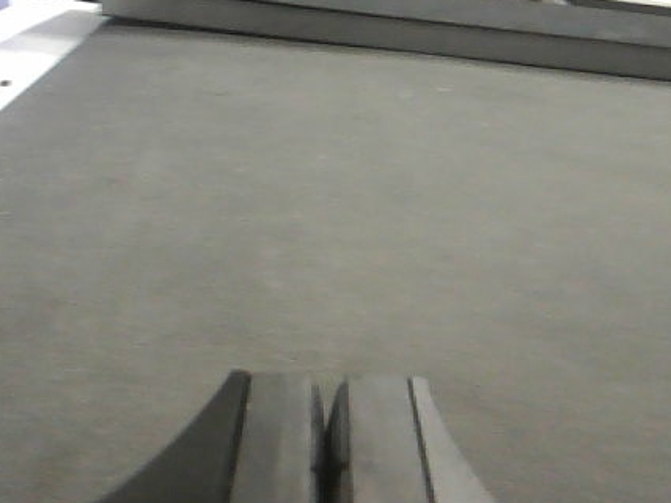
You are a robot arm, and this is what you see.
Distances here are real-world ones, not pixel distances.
If I drew a straight line from the point at column 341, row 363 to the point at column 151, row 330, how long would it be? -> 9.3 centimetres
So how far away from us is the point at column 651, row 55 in this picture? -> 130.8 centimetres
At what distance from the camera does the point at column 660, row 55 appear? -> 131.3 centimetres
Any idea how far the point at column 660, row 55 is from the point at column 206, row 368? -> 119.5 centimetres
Between the point at column 517, row 385 and the point at column 651, row 55, what's the distance? -> 109.7 centimetres
How far is the point at column 252, row 470 from where the picture was taken? -> 9.0 centimetres
